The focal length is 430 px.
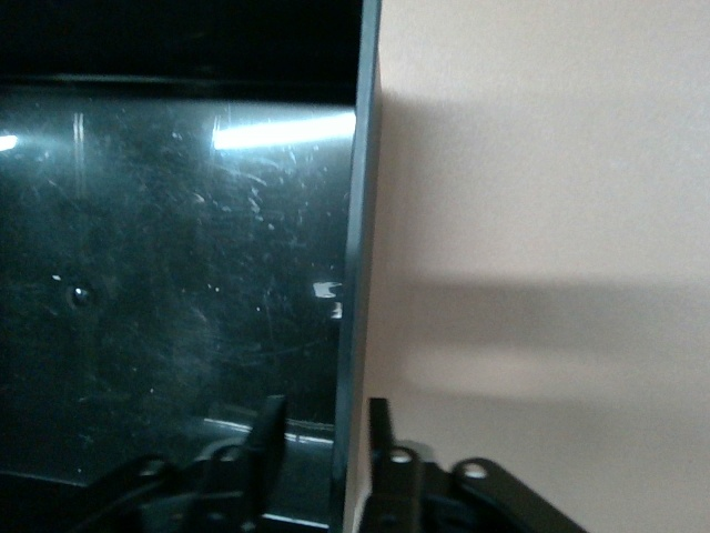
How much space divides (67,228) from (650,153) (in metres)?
0.278

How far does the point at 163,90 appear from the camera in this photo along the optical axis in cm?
20.3

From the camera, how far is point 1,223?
224 mm

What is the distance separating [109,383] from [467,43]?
244mm

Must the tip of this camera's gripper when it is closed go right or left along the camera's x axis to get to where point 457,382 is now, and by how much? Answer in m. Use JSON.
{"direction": "right", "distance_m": 0.058}

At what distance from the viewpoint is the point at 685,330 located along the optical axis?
0.186m

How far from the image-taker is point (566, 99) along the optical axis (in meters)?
0.182

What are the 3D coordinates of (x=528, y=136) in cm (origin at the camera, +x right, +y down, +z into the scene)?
(7.4, -5.7, 18.6)

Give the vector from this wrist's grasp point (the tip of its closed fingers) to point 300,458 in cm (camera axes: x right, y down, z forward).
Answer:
(-1.8, 3.6, 5.2)

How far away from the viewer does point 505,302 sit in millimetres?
196

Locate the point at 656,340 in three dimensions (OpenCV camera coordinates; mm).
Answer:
(132, 32, 188)

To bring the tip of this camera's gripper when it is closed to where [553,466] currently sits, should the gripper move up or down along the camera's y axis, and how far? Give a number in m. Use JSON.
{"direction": "down", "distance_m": 0.034}

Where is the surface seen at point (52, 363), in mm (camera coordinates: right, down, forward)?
(-166, 52, 231)

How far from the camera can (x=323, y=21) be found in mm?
135

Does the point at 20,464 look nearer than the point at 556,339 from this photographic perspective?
No

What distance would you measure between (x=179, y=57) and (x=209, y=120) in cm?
3.1

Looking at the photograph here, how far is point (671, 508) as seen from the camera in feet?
0.643

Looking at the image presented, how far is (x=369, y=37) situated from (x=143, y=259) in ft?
0.566

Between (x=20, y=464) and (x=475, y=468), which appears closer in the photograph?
(x=475, y=468)

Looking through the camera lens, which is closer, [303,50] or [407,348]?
[303,50]

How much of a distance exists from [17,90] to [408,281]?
21.6 centimetres

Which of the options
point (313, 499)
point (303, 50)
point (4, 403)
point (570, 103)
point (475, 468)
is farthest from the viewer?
point (4, 403)

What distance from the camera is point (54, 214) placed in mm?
219

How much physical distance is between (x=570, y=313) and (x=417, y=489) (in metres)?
0.126

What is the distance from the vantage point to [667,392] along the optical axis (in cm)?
19.0

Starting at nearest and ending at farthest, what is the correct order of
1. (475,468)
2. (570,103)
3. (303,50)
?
1. (475,468)
2. (303,50)
3. (570,103)

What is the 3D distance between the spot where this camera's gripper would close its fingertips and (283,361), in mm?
55
